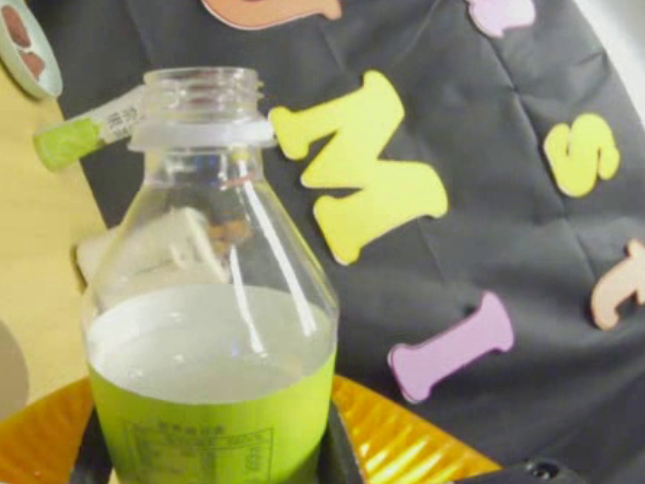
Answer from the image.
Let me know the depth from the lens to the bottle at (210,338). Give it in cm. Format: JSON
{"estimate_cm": 8.9}
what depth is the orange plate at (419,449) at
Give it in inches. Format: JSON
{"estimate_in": 4.0}
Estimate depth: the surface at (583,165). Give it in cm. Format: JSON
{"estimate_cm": 103.0}
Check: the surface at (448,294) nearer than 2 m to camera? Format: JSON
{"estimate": true}
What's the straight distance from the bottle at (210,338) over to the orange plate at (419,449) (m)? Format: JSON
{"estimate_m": 0.061}
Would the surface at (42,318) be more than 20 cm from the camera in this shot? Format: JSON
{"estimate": true}
